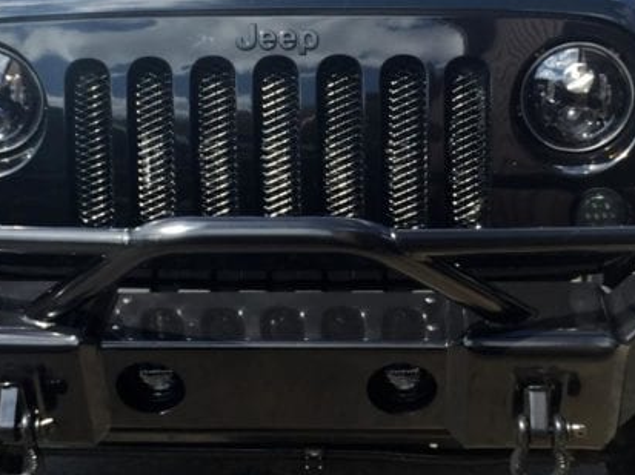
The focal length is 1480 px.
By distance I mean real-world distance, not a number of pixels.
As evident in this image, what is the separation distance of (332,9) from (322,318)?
49cm

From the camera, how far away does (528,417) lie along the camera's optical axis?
2.23 metres

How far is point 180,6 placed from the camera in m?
2.37

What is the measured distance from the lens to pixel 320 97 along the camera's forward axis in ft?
7.80

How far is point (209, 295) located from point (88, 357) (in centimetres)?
22

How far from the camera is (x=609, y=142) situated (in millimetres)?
2428

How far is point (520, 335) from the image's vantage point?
220cm

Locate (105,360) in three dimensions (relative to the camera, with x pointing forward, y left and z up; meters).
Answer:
(2.24, 0.32, -0.19)

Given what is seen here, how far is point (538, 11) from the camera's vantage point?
93.4 inches

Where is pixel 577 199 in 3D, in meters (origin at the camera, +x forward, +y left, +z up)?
(2.45, -0.43, 0.06)

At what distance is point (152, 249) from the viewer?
6.92 feet

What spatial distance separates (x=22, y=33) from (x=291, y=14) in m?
0.44

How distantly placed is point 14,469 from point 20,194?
1.48 feet

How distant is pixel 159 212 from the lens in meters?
2.45

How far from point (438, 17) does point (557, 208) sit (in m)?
0.38

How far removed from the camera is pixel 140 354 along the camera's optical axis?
2.24m

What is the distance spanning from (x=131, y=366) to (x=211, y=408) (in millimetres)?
143

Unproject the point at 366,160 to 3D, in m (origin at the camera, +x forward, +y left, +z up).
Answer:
(2.39, -0.08, 0.12)
